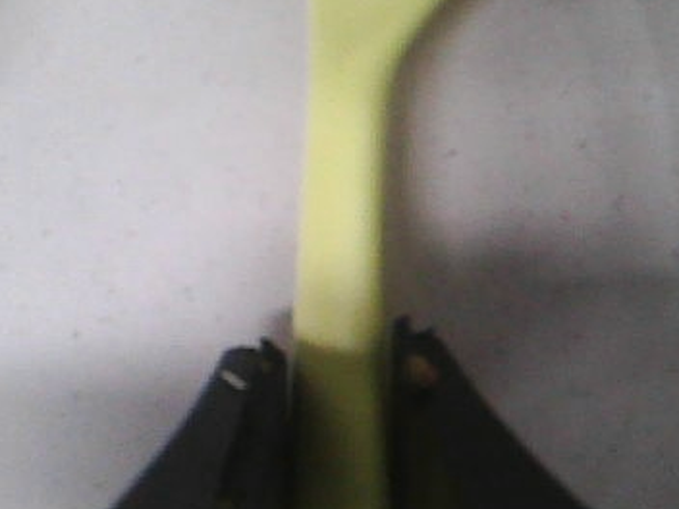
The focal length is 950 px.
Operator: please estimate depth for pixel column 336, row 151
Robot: 12.2 centimetres
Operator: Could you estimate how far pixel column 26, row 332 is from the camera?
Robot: 13.6 centimetres
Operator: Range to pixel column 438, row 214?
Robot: 13.0 centimetres
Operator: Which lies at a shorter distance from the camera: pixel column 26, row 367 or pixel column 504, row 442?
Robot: pixel column 504, row 442
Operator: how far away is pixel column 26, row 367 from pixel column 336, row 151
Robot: 5.5 centimetres
